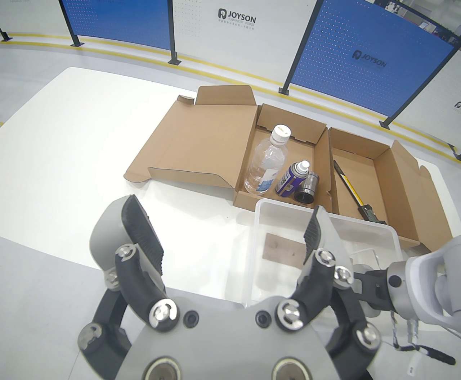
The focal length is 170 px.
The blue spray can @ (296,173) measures four centimetres across.
